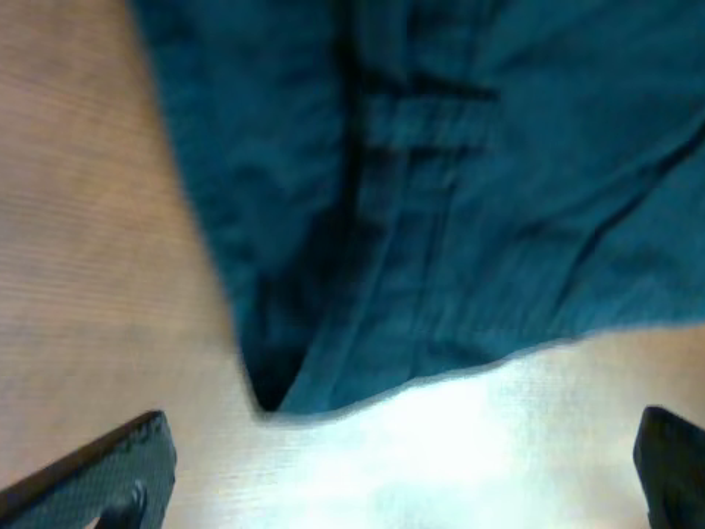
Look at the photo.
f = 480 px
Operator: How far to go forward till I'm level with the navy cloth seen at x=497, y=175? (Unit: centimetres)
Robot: 7.4 cm
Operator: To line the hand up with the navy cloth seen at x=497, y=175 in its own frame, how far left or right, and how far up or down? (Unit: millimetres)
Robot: 28 mm right and 32 mm up
